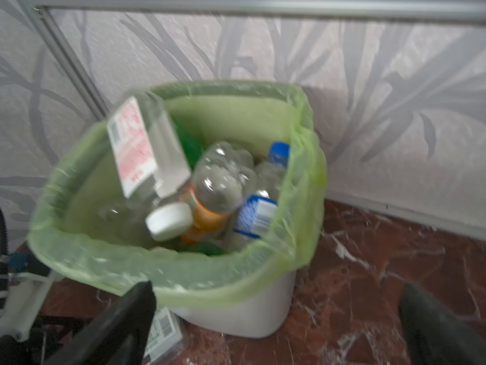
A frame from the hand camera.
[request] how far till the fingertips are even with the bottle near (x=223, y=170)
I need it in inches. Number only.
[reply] 7
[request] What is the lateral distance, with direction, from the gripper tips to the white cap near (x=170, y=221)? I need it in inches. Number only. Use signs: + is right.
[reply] -4
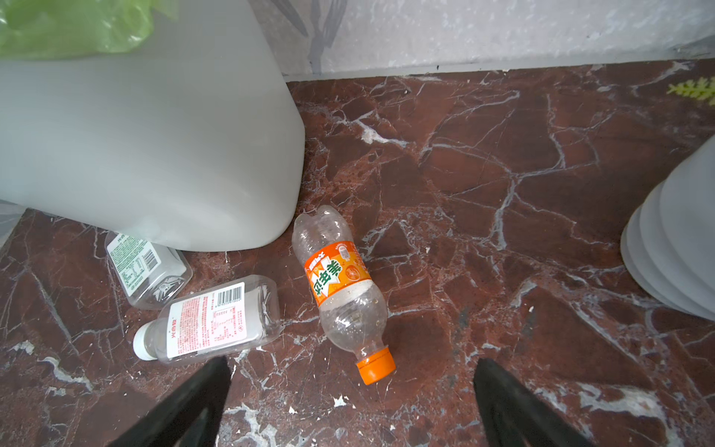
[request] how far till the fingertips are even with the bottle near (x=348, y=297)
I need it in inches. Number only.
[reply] 4
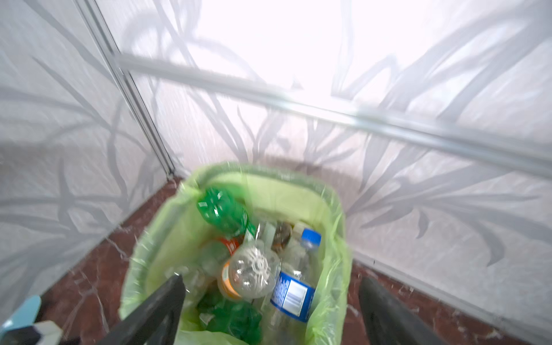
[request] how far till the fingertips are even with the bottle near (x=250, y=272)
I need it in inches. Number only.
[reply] 4
